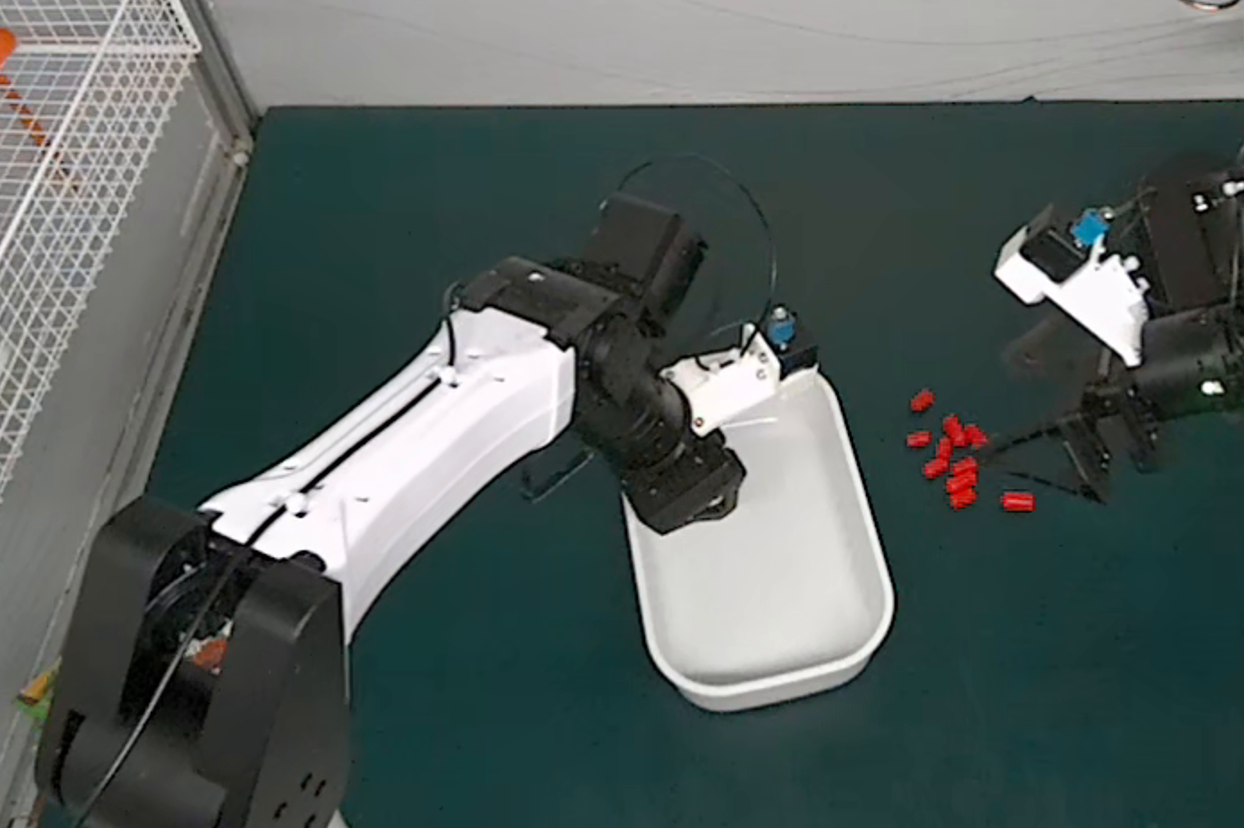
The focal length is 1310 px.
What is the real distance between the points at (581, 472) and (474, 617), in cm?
15.5
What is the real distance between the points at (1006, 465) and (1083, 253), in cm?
13.3
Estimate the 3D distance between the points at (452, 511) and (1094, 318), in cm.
35.8
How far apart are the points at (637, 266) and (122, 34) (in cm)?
31.9
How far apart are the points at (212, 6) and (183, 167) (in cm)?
15.8
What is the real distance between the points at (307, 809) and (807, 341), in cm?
40.3
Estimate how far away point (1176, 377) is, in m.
0.71
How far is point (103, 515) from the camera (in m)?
1.03
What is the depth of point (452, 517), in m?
0.56
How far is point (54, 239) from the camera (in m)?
0.68
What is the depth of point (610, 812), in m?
0.84
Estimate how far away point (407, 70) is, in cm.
122.9
